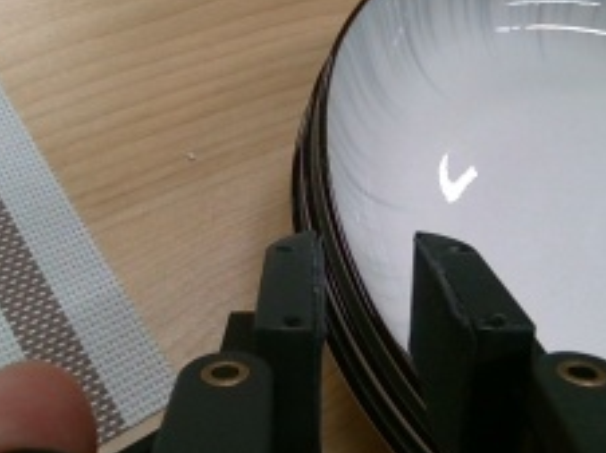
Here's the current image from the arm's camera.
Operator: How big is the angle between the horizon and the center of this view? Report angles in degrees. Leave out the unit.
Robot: 54
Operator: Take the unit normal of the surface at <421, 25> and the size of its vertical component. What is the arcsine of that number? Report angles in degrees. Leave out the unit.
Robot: 38
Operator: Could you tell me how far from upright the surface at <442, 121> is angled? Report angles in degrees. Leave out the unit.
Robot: 66
